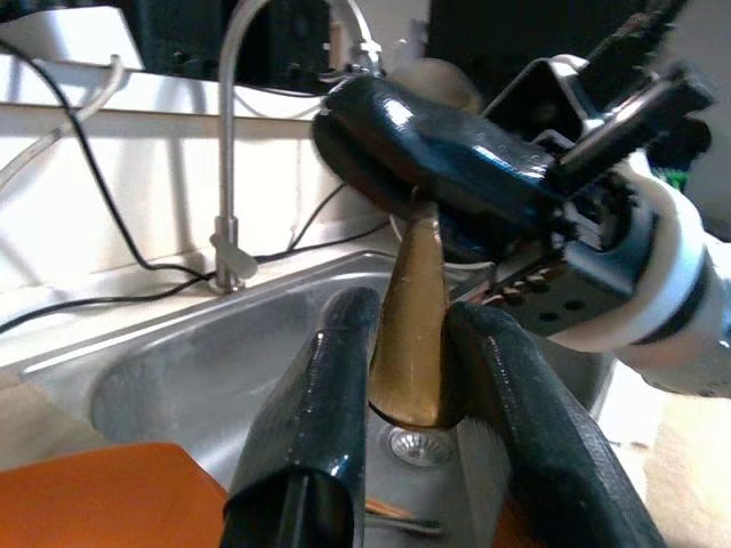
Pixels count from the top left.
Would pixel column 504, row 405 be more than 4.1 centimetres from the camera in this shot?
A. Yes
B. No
A. Yes
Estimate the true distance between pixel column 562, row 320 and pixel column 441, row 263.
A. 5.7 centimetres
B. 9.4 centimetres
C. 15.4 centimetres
A. 5.7 centimetres
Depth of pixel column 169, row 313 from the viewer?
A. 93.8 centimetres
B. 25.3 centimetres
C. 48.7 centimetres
C. 48.7 centimetres
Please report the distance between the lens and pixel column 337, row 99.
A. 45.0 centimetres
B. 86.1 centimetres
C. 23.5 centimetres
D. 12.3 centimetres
D. 12.3 centimetres
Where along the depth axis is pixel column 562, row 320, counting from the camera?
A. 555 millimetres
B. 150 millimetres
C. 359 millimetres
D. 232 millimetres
B. 150 millimetres
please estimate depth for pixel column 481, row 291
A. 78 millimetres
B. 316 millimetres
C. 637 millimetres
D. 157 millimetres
D. 157 millimetres
